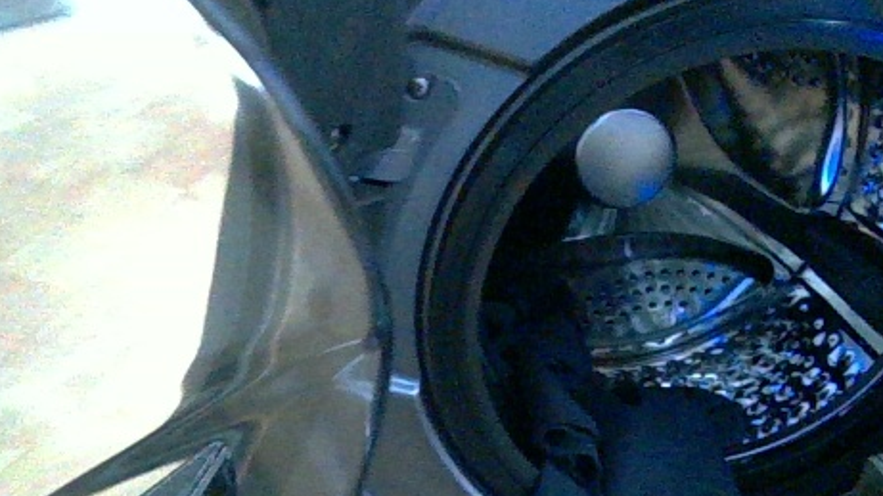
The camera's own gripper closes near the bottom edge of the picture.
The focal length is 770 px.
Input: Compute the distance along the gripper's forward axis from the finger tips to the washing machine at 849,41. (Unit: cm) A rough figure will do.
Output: 28 cm.
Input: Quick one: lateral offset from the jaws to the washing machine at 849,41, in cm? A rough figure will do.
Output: Right by 16 cm.
